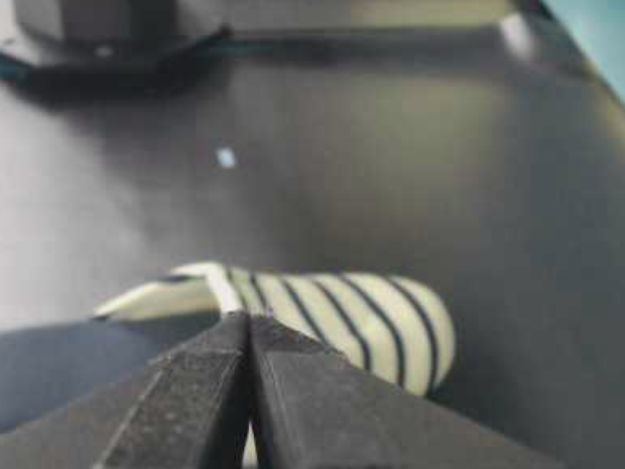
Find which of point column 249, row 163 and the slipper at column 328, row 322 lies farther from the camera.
In terms of distance to the camera, between point column 249, row 163 and the slipper at column 328, row 322 the larger belongs to point column 249, row 163.

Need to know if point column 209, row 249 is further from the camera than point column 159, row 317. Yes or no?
yes

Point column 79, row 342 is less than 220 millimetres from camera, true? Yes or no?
no

